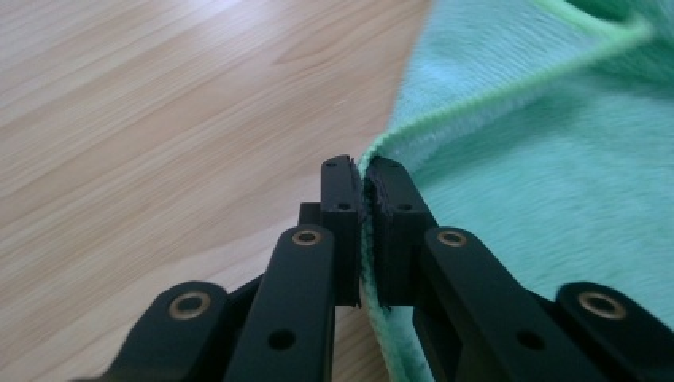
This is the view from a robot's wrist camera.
pixel (461, 113) z-depth:
0.128 meters.
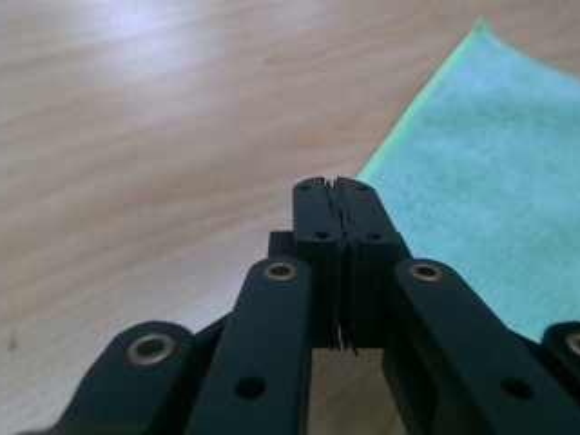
pixel (464, 174) z-depth:
0.181 meters.
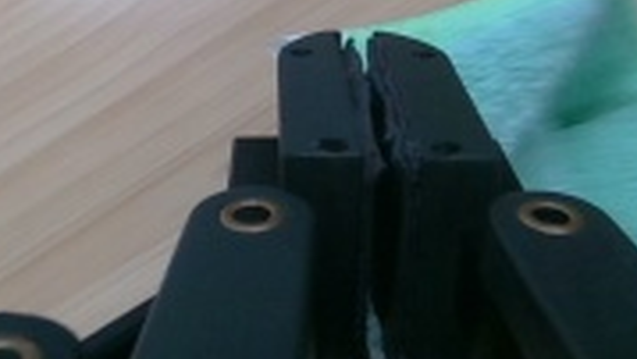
pixel (546, 254) z-depth:
0.075 meters.
